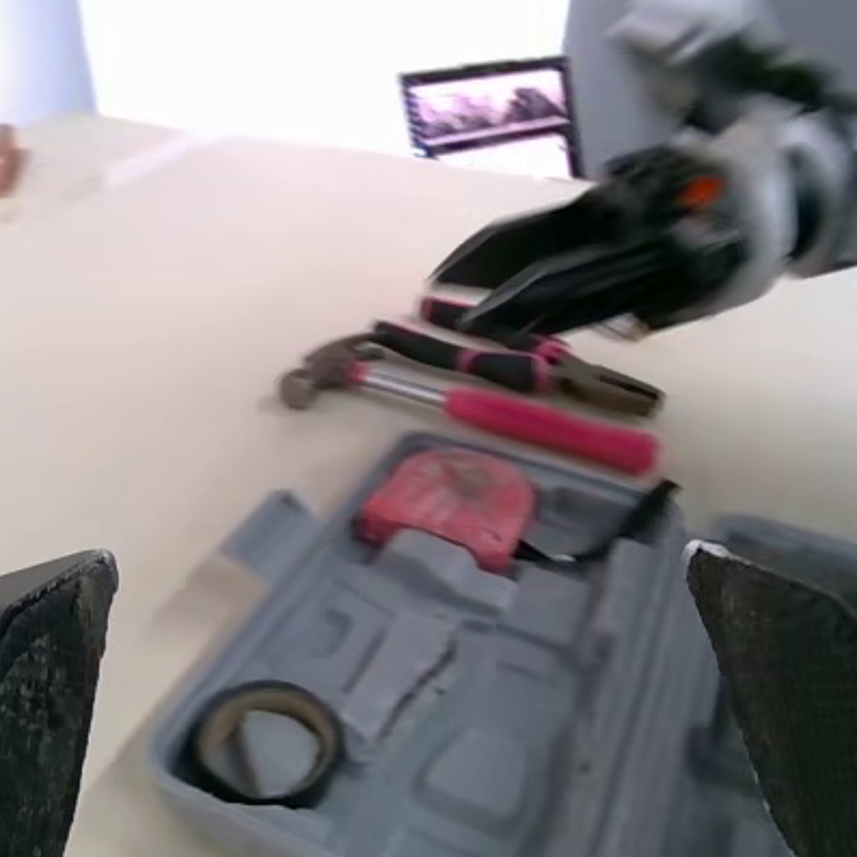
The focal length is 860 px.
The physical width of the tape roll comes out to 4.3 cm.
